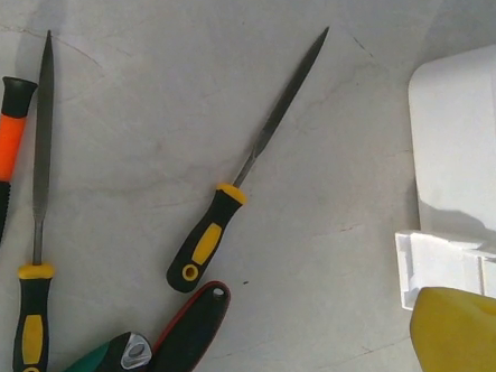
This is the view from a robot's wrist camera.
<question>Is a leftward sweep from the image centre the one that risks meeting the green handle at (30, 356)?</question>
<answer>yes</answer>
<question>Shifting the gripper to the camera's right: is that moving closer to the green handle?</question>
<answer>no</answer>
